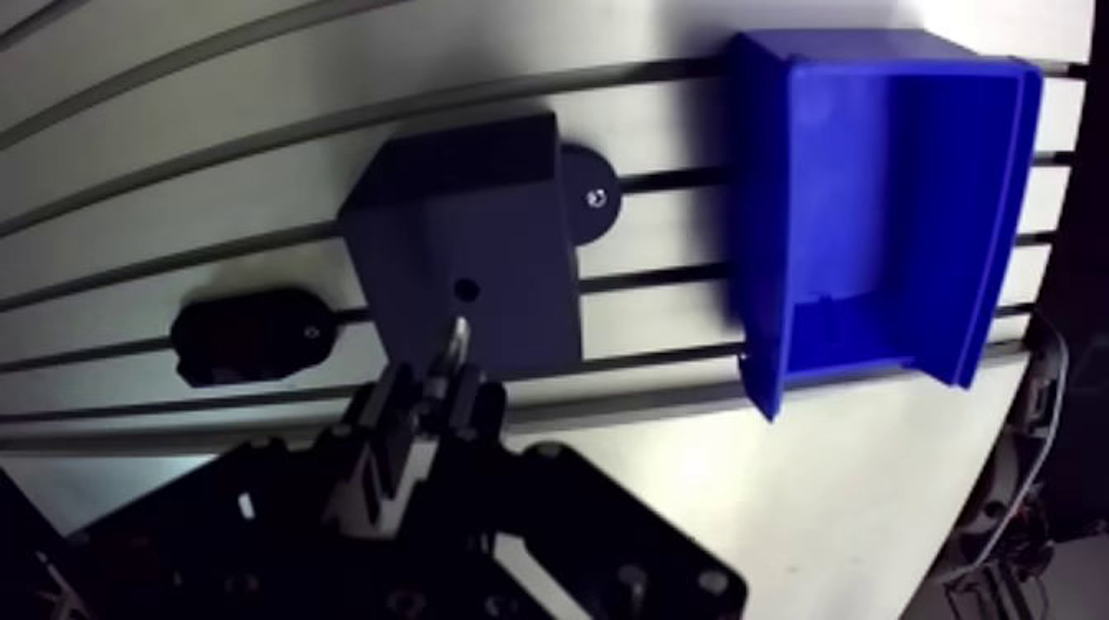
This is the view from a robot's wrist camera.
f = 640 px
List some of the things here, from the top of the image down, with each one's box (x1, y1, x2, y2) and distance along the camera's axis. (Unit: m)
- blue plastic bin: [726, 30, 1041, 417]; 0.262 m
- black box with hole: [338, 114, 619, 379]; 0.204 m
- black plastic part: [561, 145, 622, 246]; 0.259 m
- black plastic part: [170, 289, 337, 388]; 0.301 m

